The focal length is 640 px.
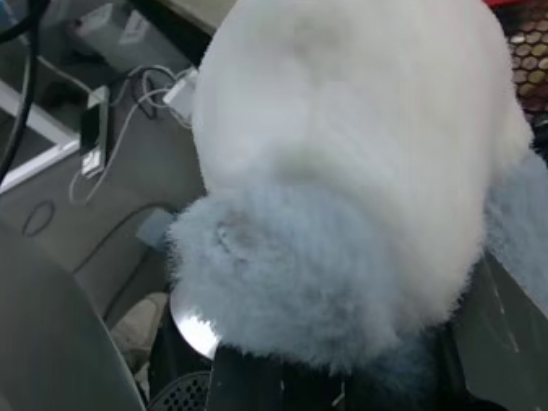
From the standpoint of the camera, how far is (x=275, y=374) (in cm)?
6.2

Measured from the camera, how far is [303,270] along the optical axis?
0.200 ft

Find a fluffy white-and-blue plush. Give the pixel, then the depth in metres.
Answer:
[352,142], 0.065 metres

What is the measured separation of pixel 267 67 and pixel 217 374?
33 millimetres

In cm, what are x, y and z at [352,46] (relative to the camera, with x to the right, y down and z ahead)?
(0.9, -1.8, 6.9)

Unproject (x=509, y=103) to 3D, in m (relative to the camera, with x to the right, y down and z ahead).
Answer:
(0.030, -0.013, 0.081)

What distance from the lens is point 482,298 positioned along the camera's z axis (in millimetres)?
68

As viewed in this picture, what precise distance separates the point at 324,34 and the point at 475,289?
0.106 feet

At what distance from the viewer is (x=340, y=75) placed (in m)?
0.07

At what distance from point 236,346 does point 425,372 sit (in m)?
0.02

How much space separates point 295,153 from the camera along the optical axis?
6.5cm

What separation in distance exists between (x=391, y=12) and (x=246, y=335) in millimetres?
39

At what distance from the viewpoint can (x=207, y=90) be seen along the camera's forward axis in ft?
0.25

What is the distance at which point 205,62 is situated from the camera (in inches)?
3.18

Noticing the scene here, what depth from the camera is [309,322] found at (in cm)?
6.2
